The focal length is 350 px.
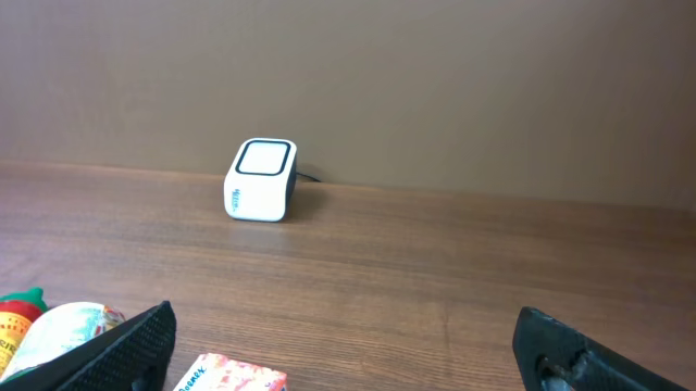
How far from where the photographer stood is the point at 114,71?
23.38 inches

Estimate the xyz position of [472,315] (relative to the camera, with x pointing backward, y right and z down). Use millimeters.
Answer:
(-358, 130, 124)

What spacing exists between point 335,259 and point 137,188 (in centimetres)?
38.4

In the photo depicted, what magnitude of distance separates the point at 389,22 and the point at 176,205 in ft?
1.391

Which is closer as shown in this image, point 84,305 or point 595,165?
point 84,305

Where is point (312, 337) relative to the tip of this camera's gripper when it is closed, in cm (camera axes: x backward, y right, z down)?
(-23.1, -3.0, 9.8)

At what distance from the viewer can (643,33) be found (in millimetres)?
486

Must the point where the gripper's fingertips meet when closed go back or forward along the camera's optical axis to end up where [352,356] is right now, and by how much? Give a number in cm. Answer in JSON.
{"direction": "forward", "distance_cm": 21.3}

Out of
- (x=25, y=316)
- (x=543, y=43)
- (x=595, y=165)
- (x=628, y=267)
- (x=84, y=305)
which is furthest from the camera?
(x=595, y=165)

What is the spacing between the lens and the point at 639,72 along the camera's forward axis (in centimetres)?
50.6

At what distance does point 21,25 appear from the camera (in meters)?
0.578

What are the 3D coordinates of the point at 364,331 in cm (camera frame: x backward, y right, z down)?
(-33.3, 1.9, 13.0)

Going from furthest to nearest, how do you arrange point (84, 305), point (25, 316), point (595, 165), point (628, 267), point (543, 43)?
1. point (595, 165)
2. point (543, 43)
3. point (628, 267)
4. point (25, 316)
5. point (84, 305)

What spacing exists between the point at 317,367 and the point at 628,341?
29.6 cm

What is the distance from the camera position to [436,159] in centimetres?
59.9

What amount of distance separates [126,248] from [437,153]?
1.562 ft

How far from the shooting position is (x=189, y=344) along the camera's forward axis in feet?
1.021

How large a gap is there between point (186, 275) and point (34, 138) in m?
0.535

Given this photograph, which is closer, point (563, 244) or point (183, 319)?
point (183, 319)

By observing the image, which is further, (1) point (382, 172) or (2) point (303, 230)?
(1) point (382, 172)

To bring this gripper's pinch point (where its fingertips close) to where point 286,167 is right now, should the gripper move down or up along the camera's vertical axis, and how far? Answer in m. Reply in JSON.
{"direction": "up", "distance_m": 0.073}

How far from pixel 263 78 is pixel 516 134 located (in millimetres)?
418

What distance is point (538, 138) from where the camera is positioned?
56.4cm

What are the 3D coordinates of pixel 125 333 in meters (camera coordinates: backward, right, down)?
(-0.075, -0.047, 0.030)

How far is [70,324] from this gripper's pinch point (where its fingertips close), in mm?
240

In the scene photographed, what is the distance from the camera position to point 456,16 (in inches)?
19.79

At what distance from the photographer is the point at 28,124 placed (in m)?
0.657
